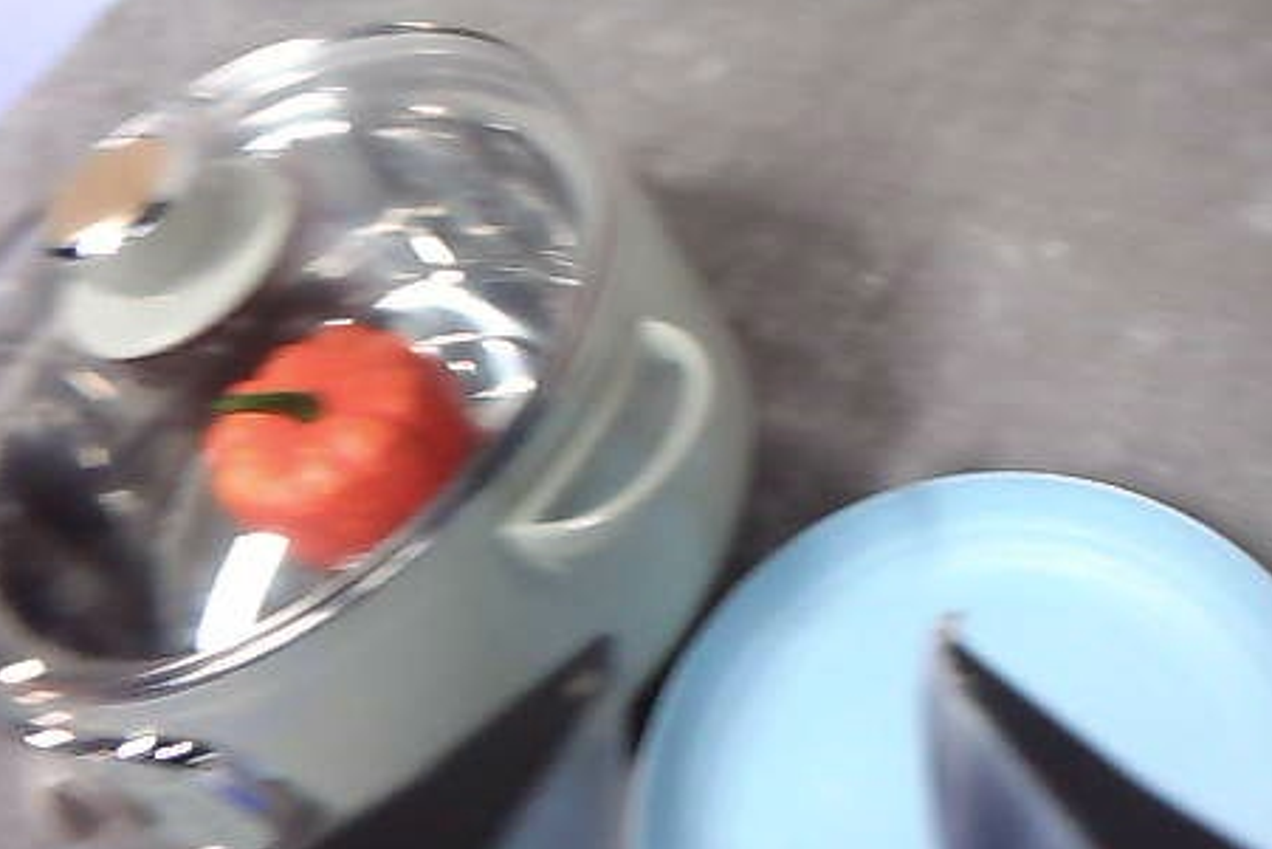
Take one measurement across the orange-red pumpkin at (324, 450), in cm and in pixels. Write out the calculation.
True size ~ 7.8 cm
Edges: (236, 523), (435, 361)
Size in pixels = sqrt((435 - 236)**2 + (523 - 361)**2) = 257 px
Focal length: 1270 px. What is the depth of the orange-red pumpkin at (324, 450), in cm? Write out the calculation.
Distance from the camera = focal length * true size / size in pixels = 1270 * 7.8 / 257 = 38.5 cm
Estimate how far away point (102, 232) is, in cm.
32.8
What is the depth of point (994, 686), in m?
0.11
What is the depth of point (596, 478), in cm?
33.6
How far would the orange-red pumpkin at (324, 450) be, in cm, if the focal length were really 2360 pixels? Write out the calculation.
Distance from the camera = focal length * true size / size in pixels = 2360 * 7.8 / 257 = 71.6 cm
